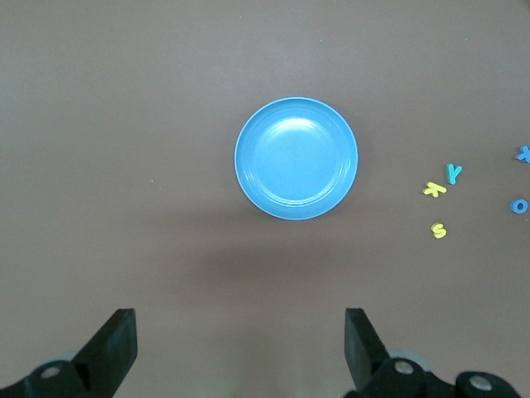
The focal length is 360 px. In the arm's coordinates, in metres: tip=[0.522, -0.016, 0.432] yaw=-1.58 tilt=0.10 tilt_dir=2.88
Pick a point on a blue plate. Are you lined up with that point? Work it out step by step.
Blue plate: at (296, 153)
Going straight down, the gripper lands at: (264, 171)
Gap right in the image ≈ 0.053 m
Gap up in the image ≈ 0.028 m
Image right, in the arm's axes = (cos(yaw), sin(yaw)) = (cos(-1.58), sin(-1.58)) = (-0.009, -1.000)
Image up, in the arm's axes = (-sin(yaw), cos(yaw)) = (1.000, -0.009)
Move = gap right * image right + gap up * image up = 0.053 * (-0.009, -1.000) + 0.028 * (1.000, -0.009) = (0.028, -0.053) m
Goal = tip + move = (0.522, -0.016) + (0.028, -0.053) = (0.550, -0.069) m
Length of the move = sqrt(0.028^2 + (-0.053)^2) = 0.060 m
Lined up (within 0.02 m)? 0.060 >= 0.02, so no
